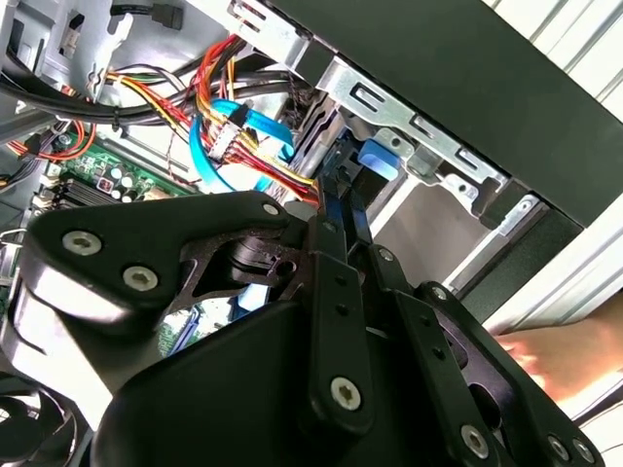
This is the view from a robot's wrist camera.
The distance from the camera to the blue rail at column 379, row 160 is 14.8 centimetres.
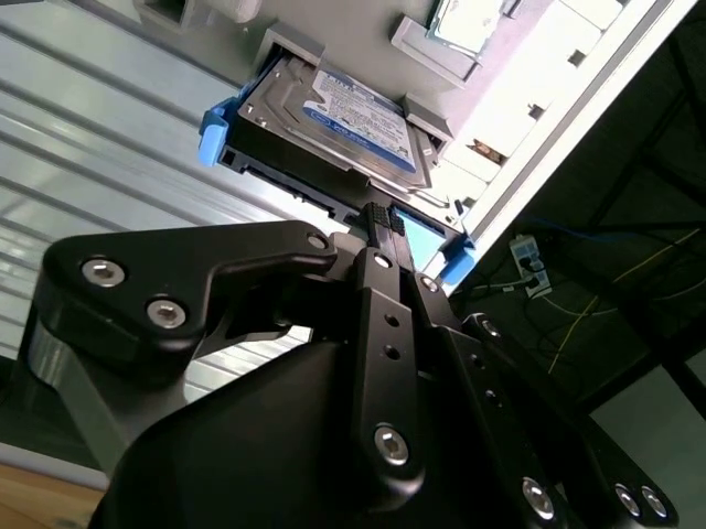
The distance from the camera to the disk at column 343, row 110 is 21.6 centimetres.
